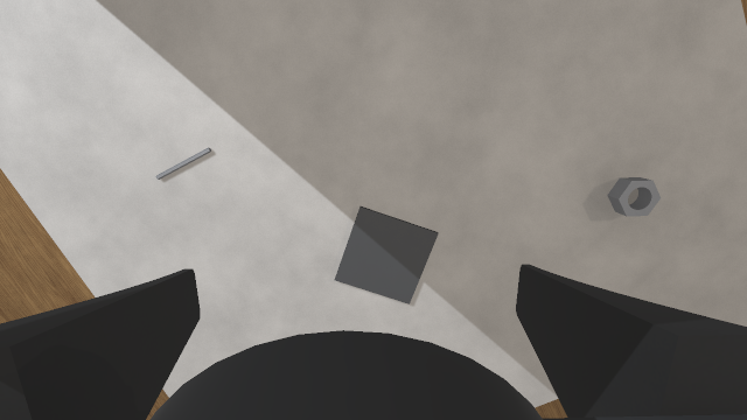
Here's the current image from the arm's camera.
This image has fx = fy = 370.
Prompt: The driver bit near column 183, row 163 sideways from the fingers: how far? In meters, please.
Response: Left: 0.129 meters

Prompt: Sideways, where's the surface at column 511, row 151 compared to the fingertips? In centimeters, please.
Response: Right: 10.7 centimeters

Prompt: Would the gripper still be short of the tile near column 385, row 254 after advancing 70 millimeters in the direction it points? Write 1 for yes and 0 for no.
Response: 1

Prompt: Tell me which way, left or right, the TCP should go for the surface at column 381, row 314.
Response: Right

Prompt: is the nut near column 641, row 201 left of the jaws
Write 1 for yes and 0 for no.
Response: 0

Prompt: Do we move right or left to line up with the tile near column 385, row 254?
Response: Right

